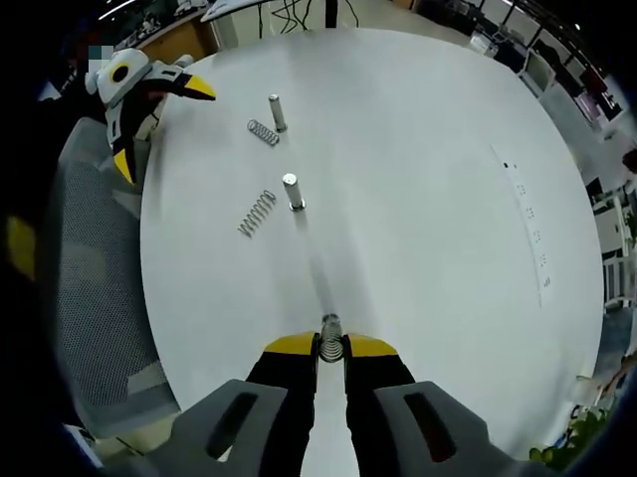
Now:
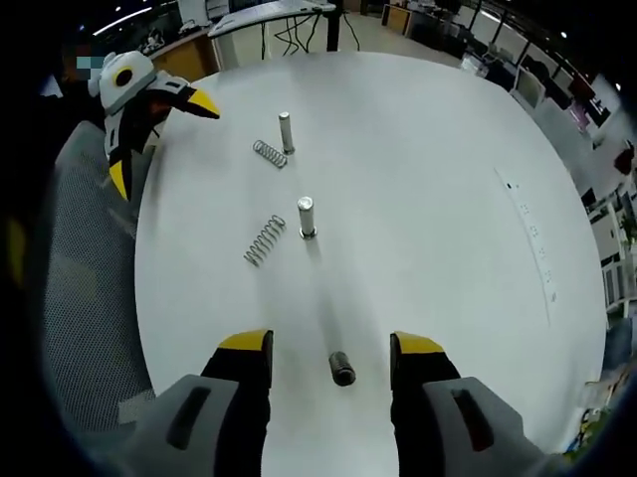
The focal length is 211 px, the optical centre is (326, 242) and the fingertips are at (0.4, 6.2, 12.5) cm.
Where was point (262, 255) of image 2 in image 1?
[255, 227]
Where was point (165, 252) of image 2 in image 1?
[168, 229]
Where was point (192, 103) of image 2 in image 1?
[188, 88]
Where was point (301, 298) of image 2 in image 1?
[291, 267]
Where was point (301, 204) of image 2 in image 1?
[285, 180]
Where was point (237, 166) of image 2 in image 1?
[232, 145]
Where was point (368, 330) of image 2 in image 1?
[357, 300]
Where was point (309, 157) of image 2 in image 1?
[301, 134]
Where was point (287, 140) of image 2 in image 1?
[278, 119]
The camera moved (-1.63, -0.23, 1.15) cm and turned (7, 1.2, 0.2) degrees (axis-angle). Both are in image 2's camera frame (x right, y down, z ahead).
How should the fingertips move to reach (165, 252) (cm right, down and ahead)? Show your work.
Same point in image 1: (168, 229)
Lens distortion: too large to triangulate
Estimated depth ~ 19.4 cm
Right of the camera ~ -18.9 cm
Down from the camera ~ 1.2 cm
Offset = (right, down, depth) - fingertips = (-18.9, 1.2, 19.4) - (0.4, 6.2, 12.5) = (-19.3, -5.0, 6.9) cm
If I closed now, would that point be between the fingertips? no
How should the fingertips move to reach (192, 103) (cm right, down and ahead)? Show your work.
Same point in image 1: (188, 88)
Lens distortion: too large to triangulate
Estimated depth ~ 16.1 cm
Right of the camera ~ -15.0 cm
Down from the camera ~ -15.5 cm
Offset = (right, down, depth) - fingertips = (-15.0, -15.5, 16.1) - (0.4, 6.2, 12.5) = (-15.4, -21.7, 3.6) cm
If I closed now, would that point be between the fingertips? no
